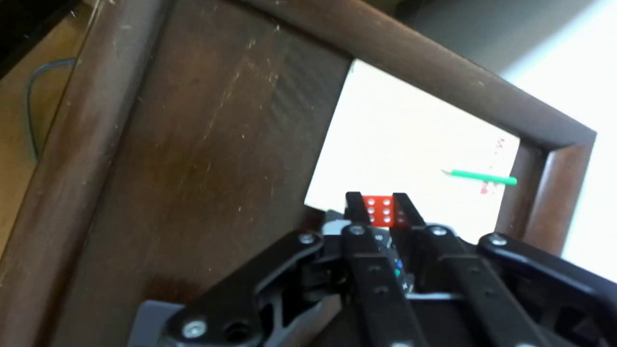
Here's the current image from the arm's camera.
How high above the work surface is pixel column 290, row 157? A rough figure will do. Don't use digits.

Zero inches

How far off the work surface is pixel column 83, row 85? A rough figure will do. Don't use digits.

One inch

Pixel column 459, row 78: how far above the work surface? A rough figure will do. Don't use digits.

One inch

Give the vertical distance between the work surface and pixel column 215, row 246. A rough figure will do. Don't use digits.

Zero inches

